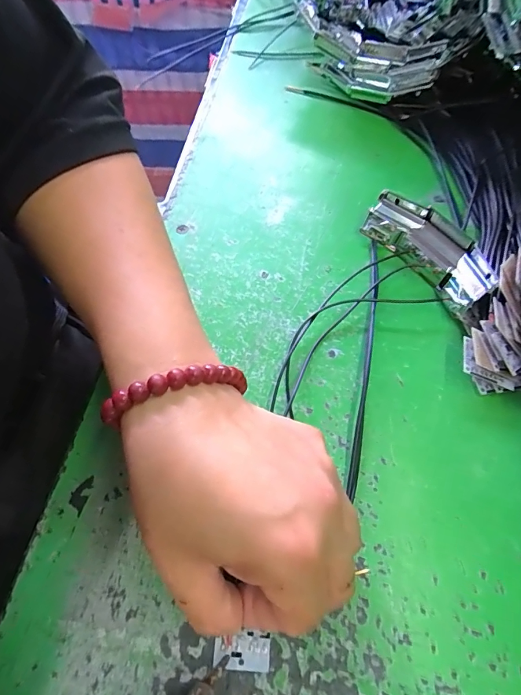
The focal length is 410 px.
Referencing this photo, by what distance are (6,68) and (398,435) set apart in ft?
0.856

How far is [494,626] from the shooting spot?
184mm

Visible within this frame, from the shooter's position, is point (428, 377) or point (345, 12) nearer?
point (428, 377)

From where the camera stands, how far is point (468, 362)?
236 millimetres

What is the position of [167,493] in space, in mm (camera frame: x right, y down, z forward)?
(-33, 52, 146)

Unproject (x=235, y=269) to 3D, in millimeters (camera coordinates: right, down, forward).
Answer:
(-18, -56, 293)

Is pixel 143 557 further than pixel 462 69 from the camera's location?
No

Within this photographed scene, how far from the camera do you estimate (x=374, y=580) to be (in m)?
0.195

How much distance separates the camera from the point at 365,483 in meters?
0.217

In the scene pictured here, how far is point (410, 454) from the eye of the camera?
0.223 metres

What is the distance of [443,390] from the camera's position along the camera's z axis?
24.1 cm

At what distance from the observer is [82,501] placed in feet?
0.713

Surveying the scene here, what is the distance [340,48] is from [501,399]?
0.337m

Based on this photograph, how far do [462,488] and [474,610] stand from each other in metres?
0.054

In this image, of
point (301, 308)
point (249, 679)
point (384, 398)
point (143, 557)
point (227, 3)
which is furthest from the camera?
point (227, 3)

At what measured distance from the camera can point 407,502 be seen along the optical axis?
0.211m

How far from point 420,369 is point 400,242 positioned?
0.317 feet

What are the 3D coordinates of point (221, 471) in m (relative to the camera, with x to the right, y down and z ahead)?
(-0.014, 0.045, 0.147)

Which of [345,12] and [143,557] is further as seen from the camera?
[345,12]

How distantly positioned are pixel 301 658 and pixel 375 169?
0.337 m

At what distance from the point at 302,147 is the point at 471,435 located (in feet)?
0.923

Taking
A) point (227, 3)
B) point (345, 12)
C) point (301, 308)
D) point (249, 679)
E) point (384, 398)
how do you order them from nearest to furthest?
point (249, 679)
point (384, 398)
point (301, 308)
point (345, 12)
point (227, 3)

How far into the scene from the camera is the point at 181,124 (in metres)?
0.925
